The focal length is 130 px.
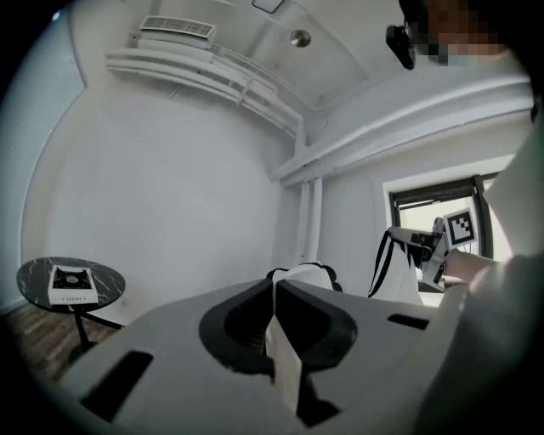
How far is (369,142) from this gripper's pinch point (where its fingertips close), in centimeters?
123.1

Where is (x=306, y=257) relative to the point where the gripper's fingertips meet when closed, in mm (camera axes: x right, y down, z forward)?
(353, 379, 1180)

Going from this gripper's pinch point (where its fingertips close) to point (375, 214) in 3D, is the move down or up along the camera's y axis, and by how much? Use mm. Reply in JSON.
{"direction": "up", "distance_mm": 66}

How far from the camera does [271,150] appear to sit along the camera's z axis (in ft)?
5.899

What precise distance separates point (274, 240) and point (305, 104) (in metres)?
2.056

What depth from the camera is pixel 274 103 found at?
126.1 centimetres

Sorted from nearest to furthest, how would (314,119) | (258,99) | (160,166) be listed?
1. (160,166)
2. (258,99)
3. (314,119)

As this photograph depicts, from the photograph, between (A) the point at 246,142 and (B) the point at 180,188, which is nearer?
(B) the point at 180,188

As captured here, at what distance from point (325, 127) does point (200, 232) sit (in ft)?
6.664

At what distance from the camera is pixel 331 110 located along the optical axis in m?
1.431

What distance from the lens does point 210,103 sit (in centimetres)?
134.6

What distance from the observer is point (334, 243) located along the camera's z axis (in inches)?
49.64

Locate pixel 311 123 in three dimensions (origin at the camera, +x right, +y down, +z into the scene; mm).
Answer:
(631, -1481, 1749)

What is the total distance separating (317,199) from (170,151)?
168.3cm

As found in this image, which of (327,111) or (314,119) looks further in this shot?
(314,119)

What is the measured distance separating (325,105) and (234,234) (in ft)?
7.382

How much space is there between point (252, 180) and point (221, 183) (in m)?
0.387

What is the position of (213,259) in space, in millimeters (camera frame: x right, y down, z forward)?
(-596, 448, 1212)

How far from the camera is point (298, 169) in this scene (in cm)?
154.7

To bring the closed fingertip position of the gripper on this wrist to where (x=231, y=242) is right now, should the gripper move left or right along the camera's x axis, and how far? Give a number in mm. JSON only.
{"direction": "left", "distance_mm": 445}

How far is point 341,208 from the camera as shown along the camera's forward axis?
1.290 meters

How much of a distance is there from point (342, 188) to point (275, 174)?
0.817 m

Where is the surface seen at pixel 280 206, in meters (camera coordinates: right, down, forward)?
(0.109, -0.136, 1.743)

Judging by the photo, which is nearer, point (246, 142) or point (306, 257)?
point (306, 257)

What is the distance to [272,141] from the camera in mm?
1831

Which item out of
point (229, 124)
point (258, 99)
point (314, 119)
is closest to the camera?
point (258, 99)

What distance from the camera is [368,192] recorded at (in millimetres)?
1062
